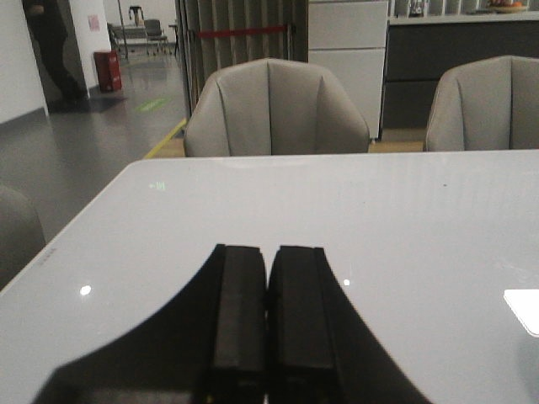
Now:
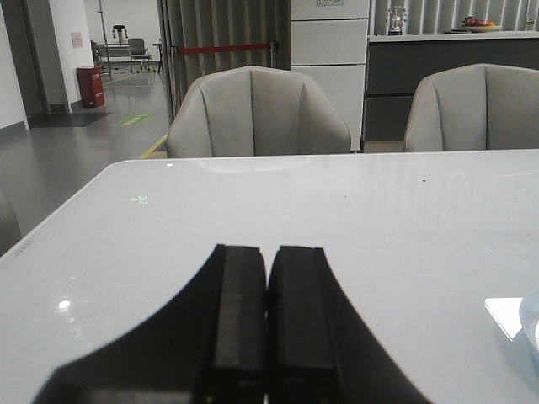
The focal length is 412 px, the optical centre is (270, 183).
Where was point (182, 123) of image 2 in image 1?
[199, 119]
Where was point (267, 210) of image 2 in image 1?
[284, 217]
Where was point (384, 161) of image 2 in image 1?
[403, 161]
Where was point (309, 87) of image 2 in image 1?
[327, 81]
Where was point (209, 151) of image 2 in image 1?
[226, 148]
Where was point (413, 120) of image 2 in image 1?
[435, 117]
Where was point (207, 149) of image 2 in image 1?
[224, 145]
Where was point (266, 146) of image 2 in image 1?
[283, 142]
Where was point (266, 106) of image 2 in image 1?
[283, 101]
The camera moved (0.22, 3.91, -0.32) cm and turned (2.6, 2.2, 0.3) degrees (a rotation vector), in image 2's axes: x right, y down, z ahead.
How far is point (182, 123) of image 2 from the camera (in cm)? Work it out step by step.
In image 1: (199, 119)
Lens distortion: small
With the camera's turn undone = (199, 119) rotated by (-2.6, -2.2, -0.3) degrees = (183, 138)
Disparity in y = 138 - 123 = 15 px
Pixels from centre = 138 - 183 = -45 px
Depth = (focal length * move down - pixels from centre * move ahead) / disparity = (412 * 3.91 - (-45) * (-0.32)) / 15 = (1610.92 - 14.4) / 15 = 1596.52 / 15 = 106.4 cm
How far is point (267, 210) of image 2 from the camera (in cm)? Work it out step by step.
In image 1: (284, 217)
Lens distortion: small
With the camera's turn undone = (284, 217) rotated by (-2.6, -2.2, -0.3) degrees = (268, 236)
Disparity in y = 236 - 210 = 26 px
Pixels from centre = 236 - 183 = 53 px
Depth = (focal length * move down - pixels from centre * move ahead) / disparity = (412 * 3.91 - 53 * (-0.32)) / 26 = (1610.92 - (-16.96)) / 26 = 1627.88 / 26 = 62.6 cm
